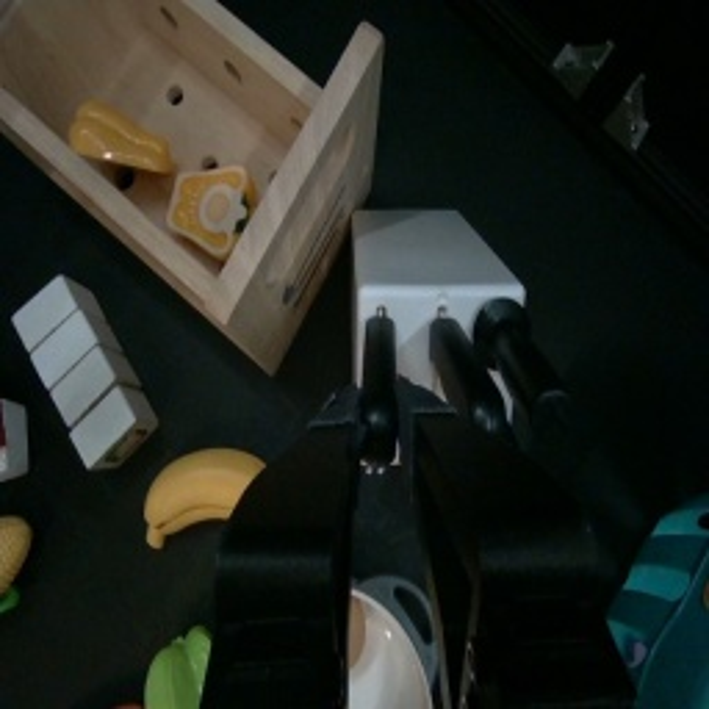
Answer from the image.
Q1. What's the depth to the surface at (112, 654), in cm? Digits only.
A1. 29.2

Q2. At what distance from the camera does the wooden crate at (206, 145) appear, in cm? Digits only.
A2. 32.8

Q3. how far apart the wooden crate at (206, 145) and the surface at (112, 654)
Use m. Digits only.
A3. 0.279

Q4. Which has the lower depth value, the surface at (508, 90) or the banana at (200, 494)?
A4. banana at (200, 494)

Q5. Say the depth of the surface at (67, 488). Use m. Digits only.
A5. 0.308

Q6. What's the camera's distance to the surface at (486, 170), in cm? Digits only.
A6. 34.1

